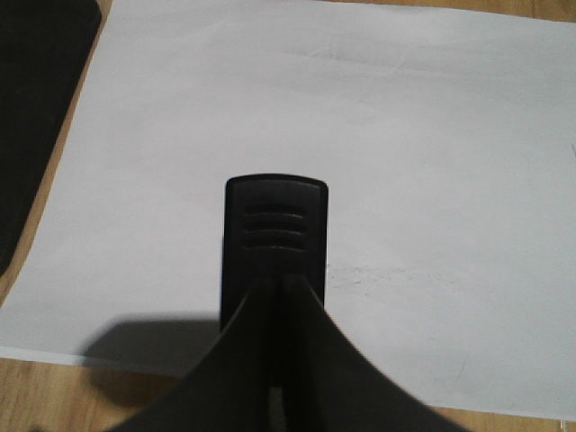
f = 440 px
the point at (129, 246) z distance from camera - 224mm.
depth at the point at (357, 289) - 210mm.
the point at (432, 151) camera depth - 233mm.
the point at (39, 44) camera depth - 270mm.
